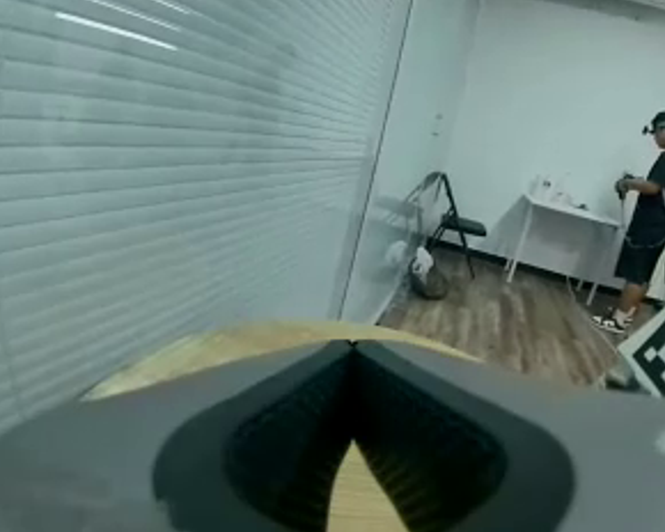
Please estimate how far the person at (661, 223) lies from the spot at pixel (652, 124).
0.75 m
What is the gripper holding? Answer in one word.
Nothing
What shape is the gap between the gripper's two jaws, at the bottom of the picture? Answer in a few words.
An upside-down V
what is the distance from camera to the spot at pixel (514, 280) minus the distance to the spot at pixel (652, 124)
1.00 m
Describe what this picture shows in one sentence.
A gripper's dark jaws are in the foreground of a white-walled room with window blinds, a folding chair, a white table and a person standing at the right.
